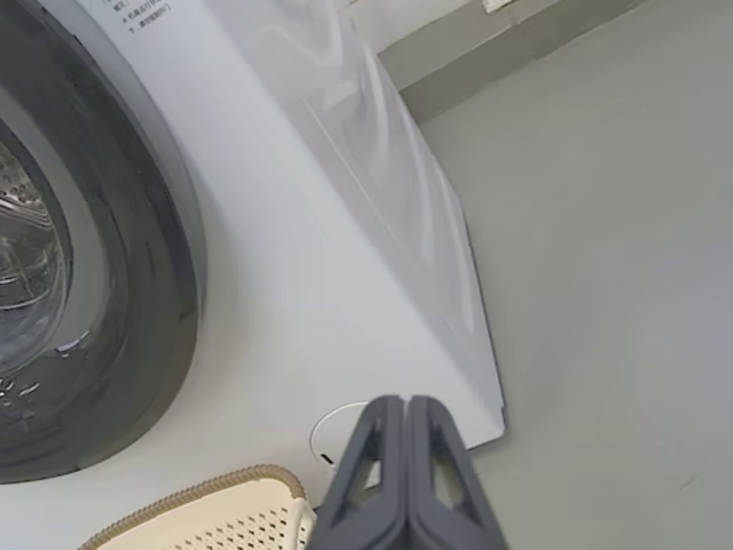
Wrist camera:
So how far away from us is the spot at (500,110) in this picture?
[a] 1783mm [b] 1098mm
b
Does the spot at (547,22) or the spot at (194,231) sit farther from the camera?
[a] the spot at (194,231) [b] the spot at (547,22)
b
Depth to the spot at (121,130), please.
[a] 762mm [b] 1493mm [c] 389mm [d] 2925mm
c
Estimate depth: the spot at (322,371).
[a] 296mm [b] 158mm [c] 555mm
c
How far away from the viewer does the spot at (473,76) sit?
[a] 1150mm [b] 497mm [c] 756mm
a
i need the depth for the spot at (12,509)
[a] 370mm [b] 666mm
b
